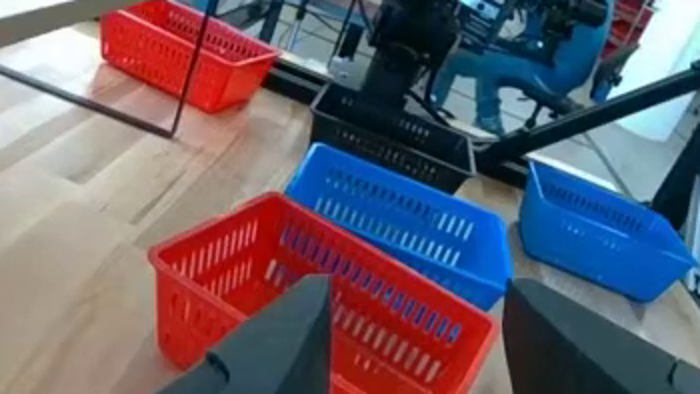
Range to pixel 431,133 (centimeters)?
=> 70
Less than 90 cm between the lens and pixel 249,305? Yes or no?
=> Yes
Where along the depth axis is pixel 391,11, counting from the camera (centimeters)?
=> 71
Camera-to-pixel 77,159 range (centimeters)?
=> 46
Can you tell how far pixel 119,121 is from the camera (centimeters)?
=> 54
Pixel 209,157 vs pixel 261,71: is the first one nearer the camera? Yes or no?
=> Yes
